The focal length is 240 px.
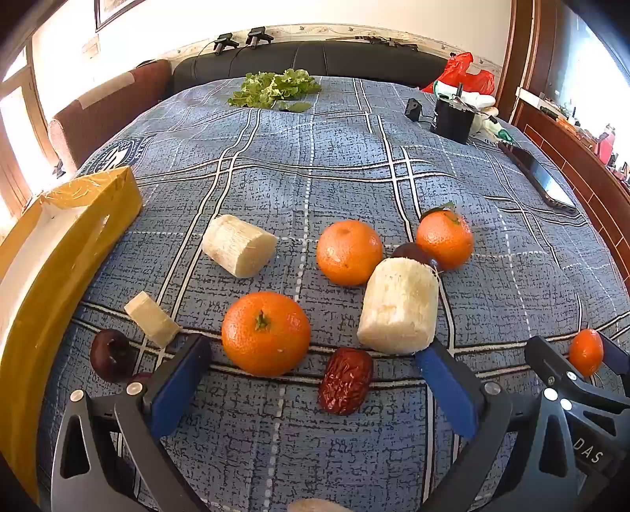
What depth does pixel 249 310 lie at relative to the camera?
91 millimetres

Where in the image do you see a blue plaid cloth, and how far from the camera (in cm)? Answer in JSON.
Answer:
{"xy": [315, 177], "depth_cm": 18.8}

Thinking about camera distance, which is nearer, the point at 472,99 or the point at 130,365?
the point at 130,365

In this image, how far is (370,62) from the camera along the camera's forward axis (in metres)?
0.935

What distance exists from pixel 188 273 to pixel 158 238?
49 mm

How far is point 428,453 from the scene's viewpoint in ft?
0.250

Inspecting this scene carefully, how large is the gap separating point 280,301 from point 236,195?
0.117 meters

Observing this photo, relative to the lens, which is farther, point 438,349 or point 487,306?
point 487,306

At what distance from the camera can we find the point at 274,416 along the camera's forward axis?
0.090 m

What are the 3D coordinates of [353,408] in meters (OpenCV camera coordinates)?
(0.016, 0.058, 0.084)

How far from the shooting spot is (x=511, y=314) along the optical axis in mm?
116

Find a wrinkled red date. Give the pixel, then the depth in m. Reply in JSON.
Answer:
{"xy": [345, 381], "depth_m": 0.087}

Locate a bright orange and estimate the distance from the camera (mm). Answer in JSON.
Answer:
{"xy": [266, 334], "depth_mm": 87}

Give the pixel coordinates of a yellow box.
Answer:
(51, 244)

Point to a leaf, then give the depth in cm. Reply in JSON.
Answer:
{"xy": [434, 209], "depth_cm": 13.2}

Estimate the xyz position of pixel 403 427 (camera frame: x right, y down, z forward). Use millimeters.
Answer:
(40, 73, 86)

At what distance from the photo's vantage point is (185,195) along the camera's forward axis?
0.181 metres

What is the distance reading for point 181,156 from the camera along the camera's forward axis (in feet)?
0.705

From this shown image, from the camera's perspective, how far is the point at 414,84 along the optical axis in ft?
3.199

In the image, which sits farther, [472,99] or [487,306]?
[472,99]

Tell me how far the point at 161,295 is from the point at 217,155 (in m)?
0.150

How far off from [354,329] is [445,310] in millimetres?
55
